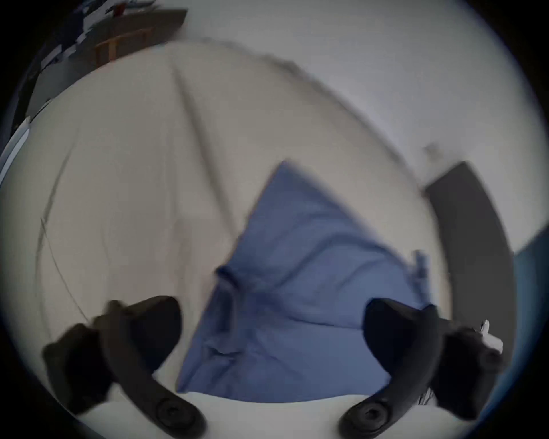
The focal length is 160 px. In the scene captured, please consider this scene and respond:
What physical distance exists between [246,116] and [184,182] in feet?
0.59

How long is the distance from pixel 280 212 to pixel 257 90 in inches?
13.66

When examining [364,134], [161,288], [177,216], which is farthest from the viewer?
[364,134]

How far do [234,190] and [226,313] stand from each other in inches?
5.28

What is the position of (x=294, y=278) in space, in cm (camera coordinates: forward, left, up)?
(17.6, -2.2, -6.6)

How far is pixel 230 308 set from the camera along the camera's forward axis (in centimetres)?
13.7

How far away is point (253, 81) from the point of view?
35.1 cm

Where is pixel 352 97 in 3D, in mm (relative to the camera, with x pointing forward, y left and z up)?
(733, -477, 755)

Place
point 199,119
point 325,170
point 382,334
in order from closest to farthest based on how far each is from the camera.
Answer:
1. point 382,334
2. point 199,119
3. point 325,170

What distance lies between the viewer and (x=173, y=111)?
193 mm

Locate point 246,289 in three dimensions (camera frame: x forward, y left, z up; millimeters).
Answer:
(151, 28, -69)

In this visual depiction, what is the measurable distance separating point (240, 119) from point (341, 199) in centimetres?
23.0

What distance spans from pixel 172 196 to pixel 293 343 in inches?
8.04

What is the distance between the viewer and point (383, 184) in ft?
1.39

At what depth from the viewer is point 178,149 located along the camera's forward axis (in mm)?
174

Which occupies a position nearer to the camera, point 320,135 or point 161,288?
point 161,288

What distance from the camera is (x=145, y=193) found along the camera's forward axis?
0.454 feet

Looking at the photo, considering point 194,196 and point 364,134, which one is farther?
point 364,134

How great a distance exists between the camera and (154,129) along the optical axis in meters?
0.17

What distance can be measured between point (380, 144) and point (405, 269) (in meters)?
0.68

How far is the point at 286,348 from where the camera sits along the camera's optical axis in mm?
135

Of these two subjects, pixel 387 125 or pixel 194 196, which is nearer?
pixel 194 196

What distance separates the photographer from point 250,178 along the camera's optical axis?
20.5 cm
